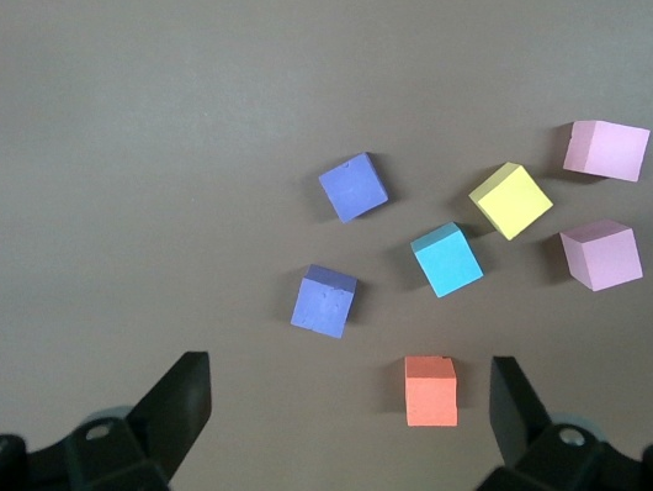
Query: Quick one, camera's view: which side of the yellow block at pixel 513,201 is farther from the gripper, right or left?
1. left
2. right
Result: 2
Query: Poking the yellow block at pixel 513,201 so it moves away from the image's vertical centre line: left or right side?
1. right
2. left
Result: 2
